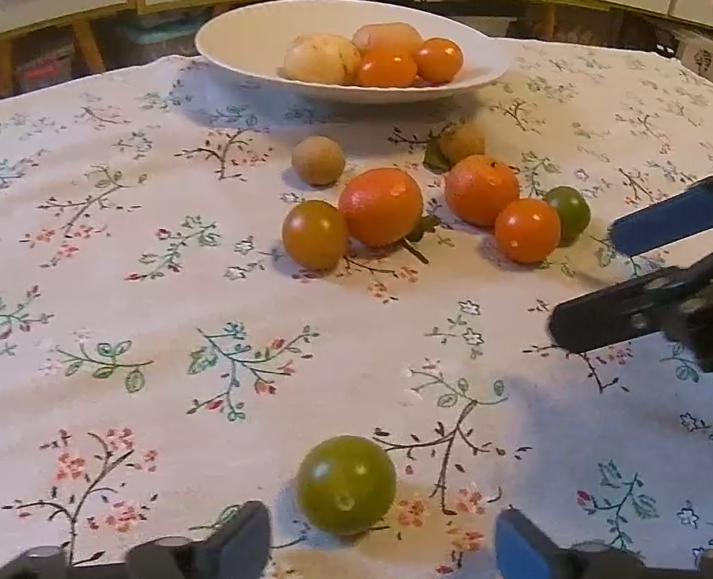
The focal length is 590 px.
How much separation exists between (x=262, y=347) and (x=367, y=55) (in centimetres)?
23.5

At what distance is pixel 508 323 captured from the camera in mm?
242

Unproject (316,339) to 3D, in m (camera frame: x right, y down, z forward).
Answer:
(-0.015, 0.019, 0.227)

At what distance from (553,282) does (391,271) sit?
0.077 metres

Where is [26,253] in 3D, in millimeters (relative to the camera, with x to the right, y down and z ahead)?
(-158, -23, 252)

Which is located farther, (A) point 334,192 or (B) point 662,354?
(A) point 334,192

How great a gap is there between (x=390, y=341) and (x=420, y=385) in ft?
0.079

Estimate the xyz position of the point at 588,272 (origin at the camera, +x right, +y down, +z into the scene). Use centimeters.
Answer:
(11.4, -1.1, 27.7)

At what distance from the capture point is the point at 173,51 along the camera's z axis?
114.5 cm

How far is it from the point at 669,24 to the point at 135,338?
1.870 meters

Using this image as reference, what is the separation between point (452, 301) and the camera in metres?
0.249

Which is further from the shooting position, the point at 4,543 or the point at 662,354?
the point at 662,354

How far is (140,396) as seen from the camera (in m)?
0.199

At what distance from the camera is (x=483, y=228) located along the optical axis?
0.294m

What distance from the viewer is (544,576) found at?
9.6cm

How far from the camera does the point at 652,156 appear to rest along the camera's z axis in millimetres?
380

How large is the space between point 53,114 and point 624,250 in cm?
36.9

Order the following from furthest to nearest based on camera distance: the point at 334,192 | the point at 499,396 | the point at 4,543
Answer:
the point at 334,192 → the point at 499,396 → the point at 4,543

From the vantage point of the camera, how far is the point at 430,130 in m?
0.358

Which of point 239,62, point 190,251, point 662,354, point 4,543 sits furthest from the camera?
point 239,62

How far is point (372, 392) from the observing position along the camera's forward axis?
20.8 cm

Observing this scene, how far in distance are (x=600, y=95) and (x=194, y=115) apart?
1.063 feet

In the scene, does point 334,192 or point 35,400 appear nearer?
point 35,400
